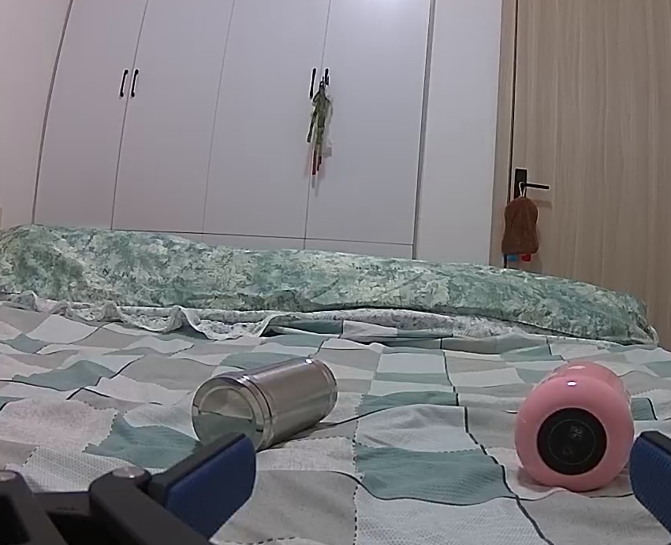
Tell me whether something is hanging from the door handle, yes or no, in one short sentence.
Yes, a brown item is hanging from the door handle.
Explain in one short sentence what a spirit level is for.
A spirit level shows whether a surface is perfectly horizontal or vertical.
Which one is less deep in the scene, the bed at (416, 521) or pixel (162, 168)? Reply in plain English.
Of pixel (162, 168) and the bed at (416, 521), the one nearer the lens is the bed at (416, 521).
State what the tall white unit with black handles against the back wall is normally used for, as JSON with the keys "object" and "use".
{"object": "wardrobe", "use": "storing clothes and other belongings"}
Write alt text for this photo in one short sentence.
A silver metal cylinder and a pink rounded object lie on a patterned bed in front of a gripper's blue-tipped jaws.
